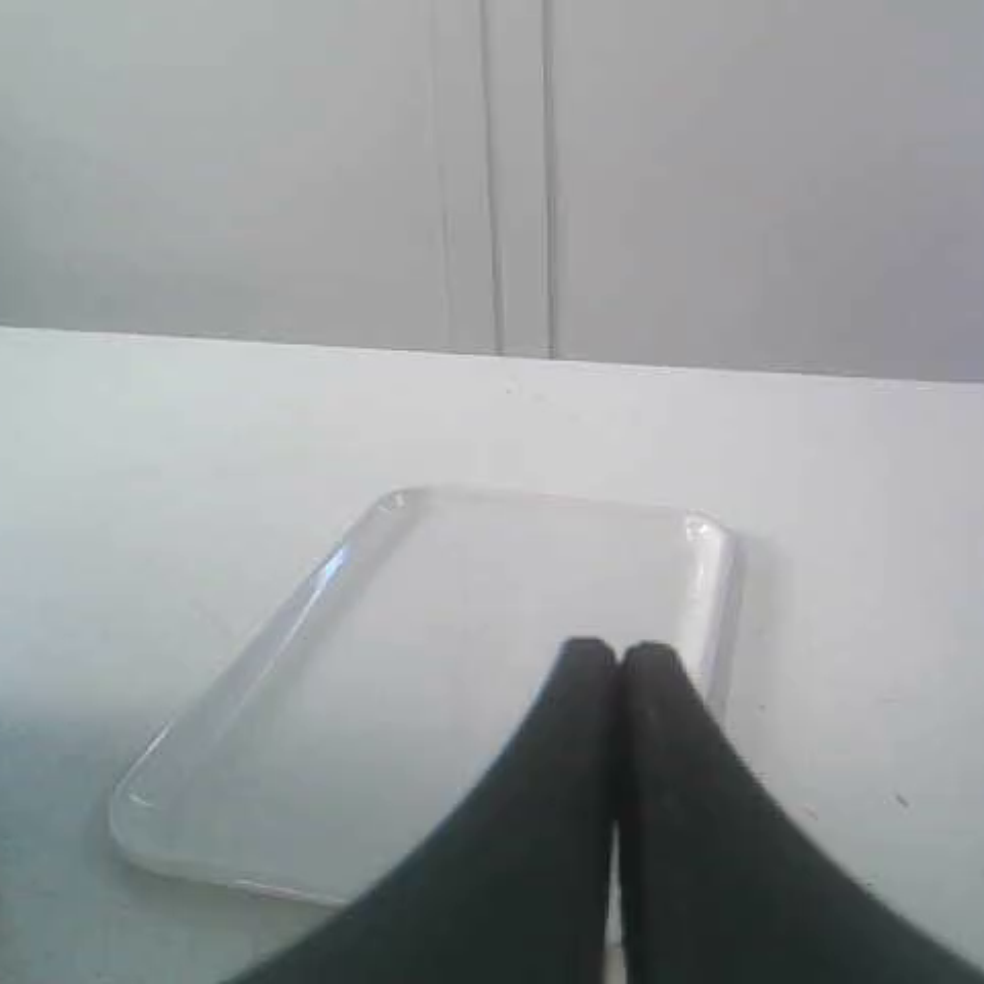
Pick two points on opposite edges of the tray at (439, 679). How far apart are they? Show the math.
Physical size ≈ 29.9 cm
Edge pixels: (111, 833), (707, 521)
Size in pixels = sqrt((707 - 111)^2 + (833 - 521)^2) = 673 px
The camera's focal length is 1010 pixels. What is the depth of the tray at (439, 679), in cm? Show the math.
Distance = focal length * physical size / size in pixels = 1010 * 29.9 / 673 = 44.9 cm
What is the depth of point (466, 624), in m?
0.458
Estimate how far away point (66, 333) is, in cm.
83.3
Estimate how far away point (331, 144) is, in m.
0.861
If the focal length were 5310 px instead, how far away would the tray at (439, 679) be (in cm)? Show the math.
Distance = focal length * physical size / size in pixels = 5310 * 29.9 / 673 = 235.9 cm
